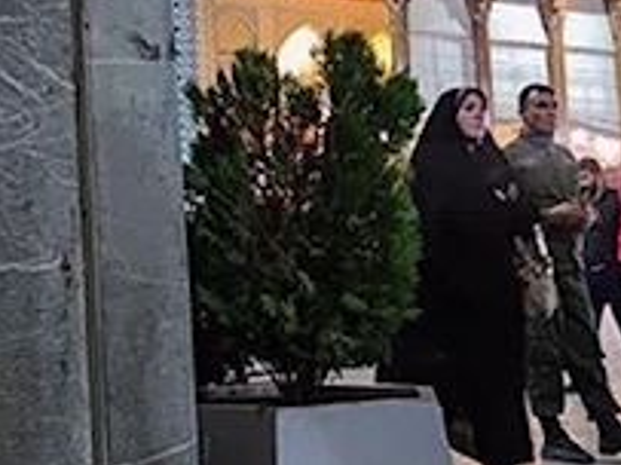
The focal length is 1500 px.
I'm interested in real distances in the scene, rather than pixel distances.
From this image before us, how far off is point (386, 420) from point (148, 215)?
0.68 m

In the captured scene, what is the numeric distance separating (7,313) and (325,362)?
0.89 meters

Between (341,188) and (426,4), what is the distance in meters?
12.2

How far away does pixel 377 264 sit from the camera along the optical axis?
3083mm

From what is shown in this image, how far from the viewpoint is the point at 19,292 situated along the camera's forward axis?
7.55 ft

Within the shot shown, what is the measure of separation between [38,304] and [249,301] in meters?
0.73

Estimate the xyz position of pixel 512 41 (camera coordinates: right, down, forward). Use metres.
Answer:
(2.09, -2.01, 15.98)

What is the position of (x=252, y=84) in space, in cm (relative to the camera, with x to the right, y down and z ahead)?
(-12, -31, 312)

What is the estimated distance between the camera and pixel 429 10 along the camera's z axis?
590 inches

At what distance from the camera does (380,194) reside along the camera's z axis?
3.11m

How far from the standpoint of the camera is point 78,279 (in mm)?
2392

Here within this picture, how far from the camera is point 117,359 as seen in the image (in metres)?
2.42

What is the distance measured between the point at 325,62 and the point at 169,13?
587mm

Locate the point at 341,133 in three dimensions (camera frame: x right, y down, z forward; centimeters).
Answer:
(6, -20, 308)

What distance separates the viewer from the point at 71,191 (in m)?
2.40

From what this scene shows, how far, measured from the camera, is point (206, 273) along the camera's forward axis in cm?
299

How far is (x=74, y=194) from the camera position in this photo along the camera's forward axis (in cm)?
241
